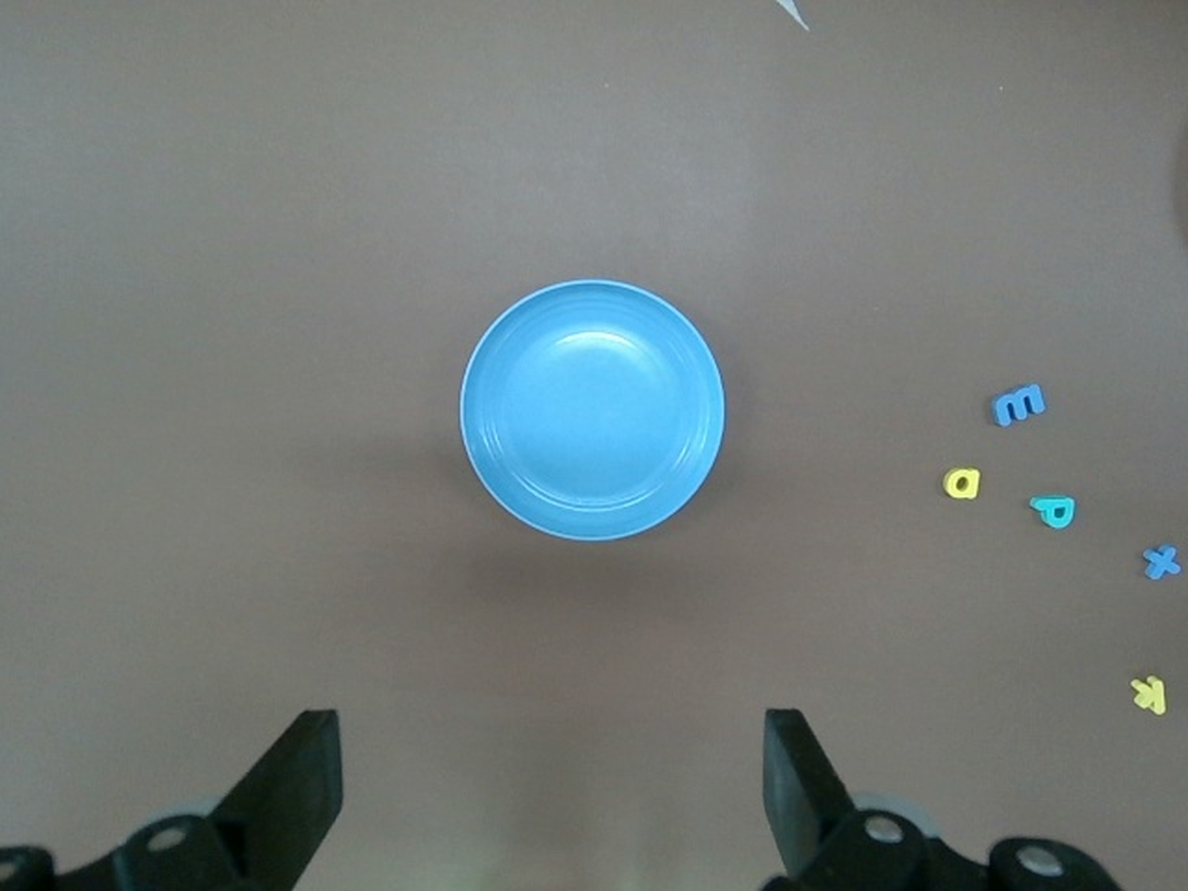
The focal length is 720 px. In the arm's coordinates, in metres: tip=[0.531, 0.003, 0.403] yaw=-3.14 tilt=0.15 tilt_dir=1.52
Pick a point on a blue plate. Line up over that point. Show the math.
Blue plate: at (591, 407)
Spot straight below the gripper: (589, 412)
Gap right in the image: about 0.001 m
Gap up in the image: about 0.004 m
Image right, in the arm's axes = (cos(yaw), sin(yaw)) = (cos(-3.14), sin(-3.14)) = (-1.000, -0.002)
Image up, in the arm's axes = (-sin(yaw), cos(yaw)) = (0.002, -1.000)
Move = gap right * image right + gap up * image up = 0.001 * (-1.000, -0.002) + 0.004 * (0.002, -1.000) = (-0.001, -0.004) m
Goal = tip + move = (0.531, 0.003) + (-0.001, -0.004) = (0.530, -0.001) m
Distance to move = sqrt((-0.001)^2 + (-0.004)^2) = 0.004 m
Lined up already (within 0.02 m)? 0.004 < 0.02, so yes
